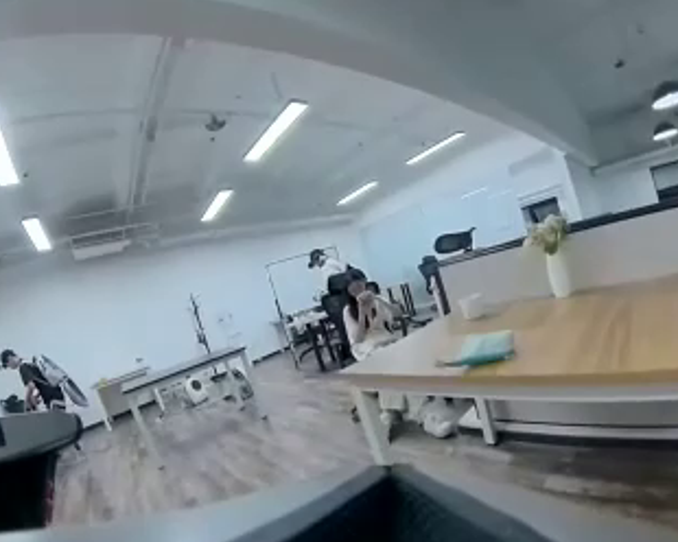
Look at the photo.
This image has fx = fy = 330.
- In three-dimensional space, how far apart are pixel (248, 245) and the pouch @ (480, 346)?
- 234.7 inches
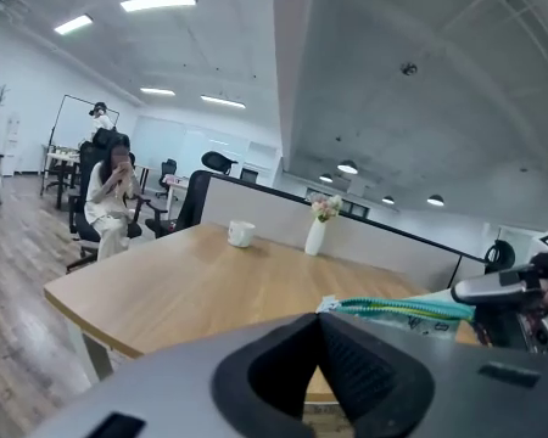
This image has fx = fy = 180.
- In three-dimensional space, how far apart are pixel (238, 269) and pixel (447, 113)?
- 162.3 inches
